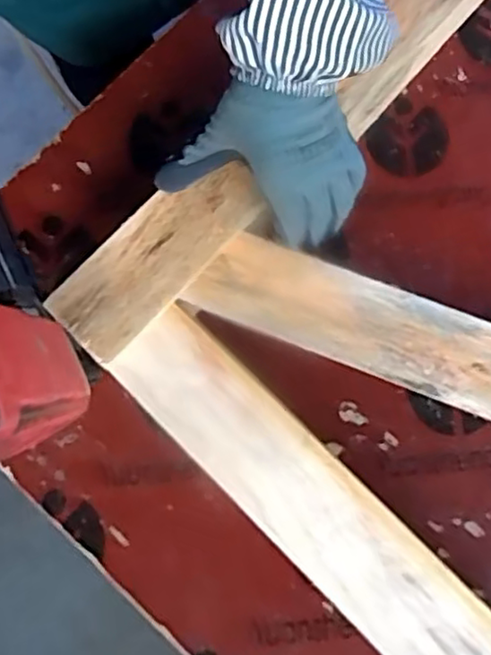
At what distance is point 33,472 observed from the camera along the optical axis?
51.2 centimetres

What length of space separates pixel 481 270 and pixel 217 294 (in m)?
0.211

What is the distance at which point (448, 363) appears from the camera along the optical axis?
0.458 m

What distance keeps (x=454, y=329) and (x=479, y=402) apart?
0.163ft

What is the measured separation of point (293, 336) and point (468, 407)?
12.7cm

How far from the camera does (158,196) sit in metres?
0.456

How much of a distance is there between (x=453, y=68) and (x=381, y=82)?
9.9 centimetres

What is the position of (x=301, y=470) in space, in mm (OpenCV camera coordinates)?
(38, 85, 457)

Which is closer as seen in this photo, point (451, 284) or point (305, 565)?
point (305, 565)

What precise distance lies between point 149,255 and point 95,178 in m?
0.112

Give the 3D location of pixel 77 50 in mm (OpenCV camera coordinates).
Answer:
(-195, -318, 701)

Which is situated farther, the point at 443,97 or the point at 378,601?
the point at 443,97

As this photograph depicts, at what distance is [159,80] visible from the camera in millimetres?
522

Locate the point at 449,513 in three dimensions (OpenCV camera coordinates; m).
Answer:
(0.145, 0.123, 0.498)

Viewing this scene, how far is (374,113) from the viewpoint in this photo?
492 mm

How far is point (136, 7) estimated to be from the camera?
2.103 feet

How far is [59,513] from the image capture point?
50.9 centimetres

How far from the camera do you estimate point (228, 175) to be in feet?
1.503

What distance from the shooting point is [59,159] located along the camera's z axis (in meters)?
0.522

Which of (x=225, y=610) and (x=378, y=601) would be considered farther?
(x=225, y=610)

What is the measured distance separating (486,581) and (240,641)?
0.170 meters
